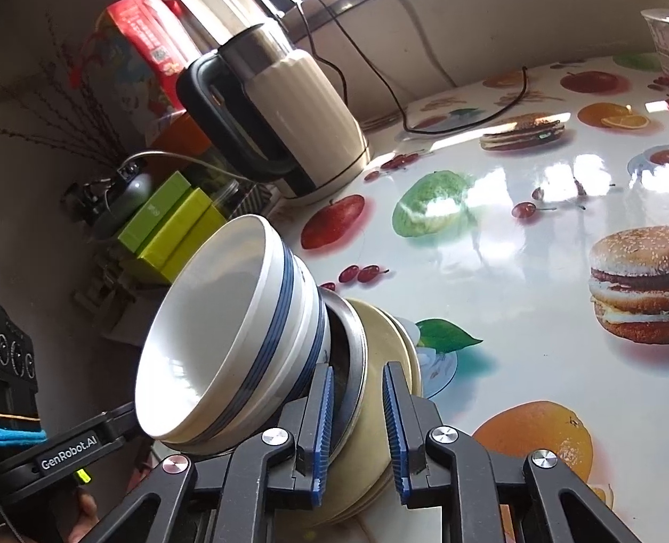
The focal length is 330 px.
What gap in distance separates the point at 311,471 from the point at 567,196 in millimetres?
236

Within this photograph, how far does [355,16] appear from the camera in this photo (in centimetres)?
43.0

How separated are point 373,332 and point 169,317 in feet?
0.39

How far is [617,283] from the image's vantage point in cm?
13.1

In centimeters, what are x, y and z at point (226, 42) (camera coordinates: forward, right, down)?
(29.1, -12.6, -26.0)

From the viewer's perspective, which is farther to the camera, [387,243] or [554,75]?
[554,75]

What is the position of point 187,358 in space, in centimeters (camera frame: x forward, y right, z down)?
(16.7, -8.4, 4.8)

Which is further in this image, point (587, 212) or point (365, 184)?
point (365, 184)

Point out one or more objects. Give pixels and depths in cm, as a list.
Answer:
- cream plate (386, 351): 16.4 cm
- fruit-print table (514, 265): 18.4 cm

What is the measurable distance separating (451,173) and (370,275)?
0.424 feet

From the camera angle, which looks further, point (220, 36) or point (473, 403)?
point (220, 36)

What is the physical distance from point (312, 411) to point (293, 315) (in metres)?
0.04

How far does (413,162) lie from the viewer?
1.129ft

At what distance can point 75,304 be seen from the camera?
30.74 inches

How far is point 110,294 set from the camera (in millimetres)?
765

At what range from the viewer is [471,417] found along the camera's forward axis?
0.14 meters

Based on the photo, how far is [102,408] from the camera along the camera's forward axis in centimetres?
80.0

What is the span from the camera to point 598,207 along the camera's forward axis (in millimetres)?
166
